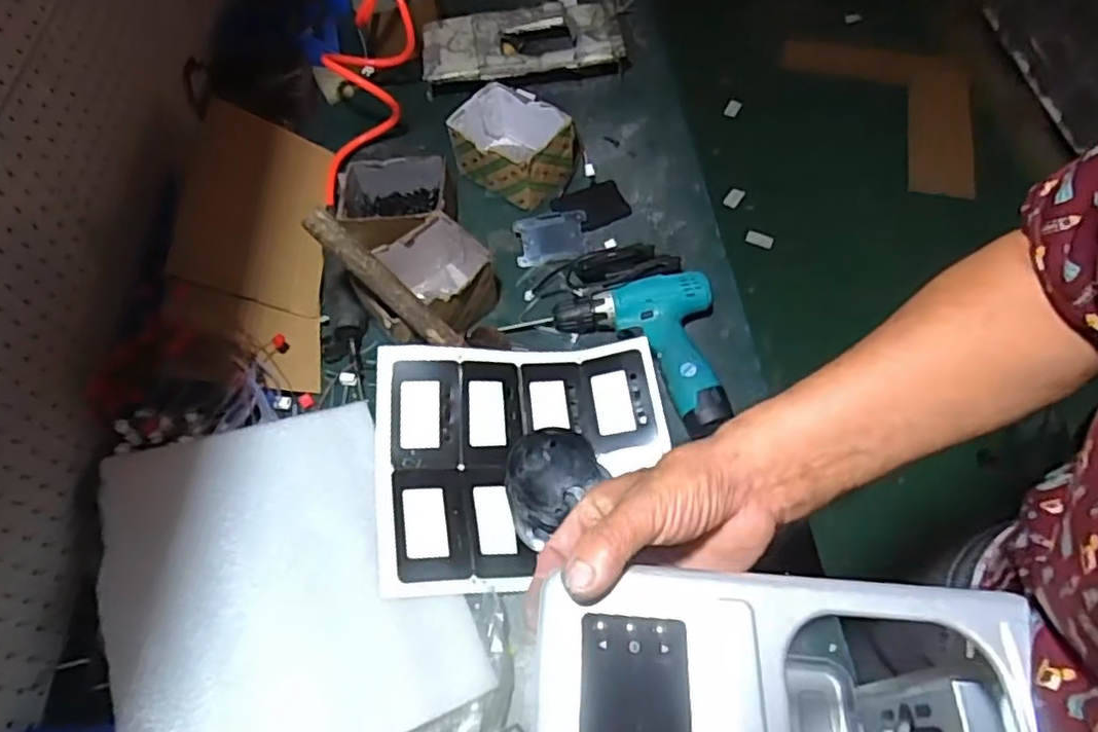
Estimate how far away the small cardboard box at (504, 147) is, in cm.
94.1
